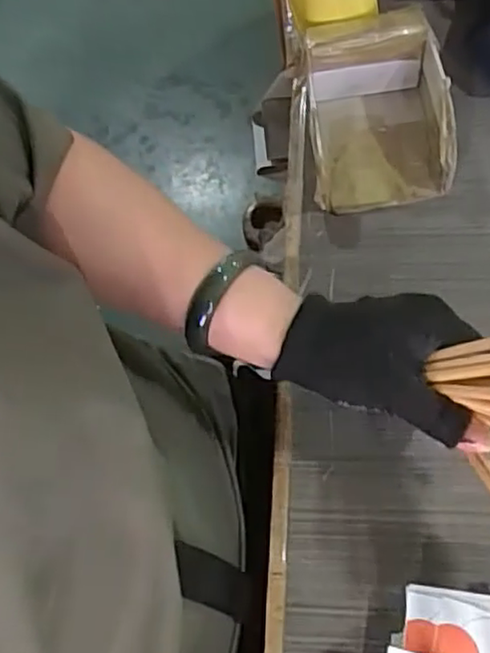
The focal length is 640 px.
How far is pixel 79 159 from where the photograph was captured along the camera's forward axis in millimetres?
376

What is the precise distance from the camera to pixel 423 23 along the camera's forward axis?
1.501ft

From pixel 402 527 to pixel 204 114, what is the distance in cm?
109.2

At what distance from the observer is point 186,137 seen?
1319mm

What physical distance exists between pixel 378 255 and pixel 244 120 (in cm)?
92.1

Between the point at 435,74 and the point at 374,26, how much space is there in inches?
2.50

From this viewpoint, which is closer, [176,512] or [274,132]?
[176,512]

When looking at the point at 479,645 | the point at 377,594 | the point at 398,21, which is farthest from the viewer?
the point at 398,21

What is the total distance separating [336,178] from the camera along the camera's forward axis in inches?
19.27

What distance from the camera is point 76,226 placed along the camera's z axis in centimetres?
37.4

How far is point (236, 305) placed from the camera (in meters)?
0.370

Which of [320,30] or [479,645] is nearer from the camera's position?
[479,645]

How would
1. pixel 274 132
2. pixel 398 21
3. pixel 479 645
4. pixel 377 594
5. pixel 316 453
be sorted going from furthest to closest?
1. pixel 274 132
2. pixel 398 21
3. pixel 316 453
4. pixel 377 594
5. pixel 479 645

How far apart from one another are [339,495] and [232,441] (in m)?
0.081

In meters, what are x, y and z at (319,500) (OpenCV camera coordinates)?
(0.047, 0.105, 0.403)

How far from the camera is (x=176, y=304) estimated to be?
0.387 metres

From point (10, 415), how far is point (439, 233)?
0.329 metres

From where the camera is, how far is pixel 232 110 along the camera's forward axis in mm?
1313

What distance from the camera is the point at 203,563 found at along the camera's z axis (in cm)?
36.1

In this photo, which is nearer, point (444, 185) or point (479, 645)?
point (479, 645)

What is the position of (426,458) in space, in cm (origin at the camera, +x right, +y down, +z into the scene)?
(11.3, 8.1, 40.1)

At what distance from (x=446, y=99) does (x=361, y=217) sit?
4.16 inches

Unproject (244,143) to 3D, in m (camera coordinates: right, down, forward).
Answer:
(0.000, -0.365, 1.250)
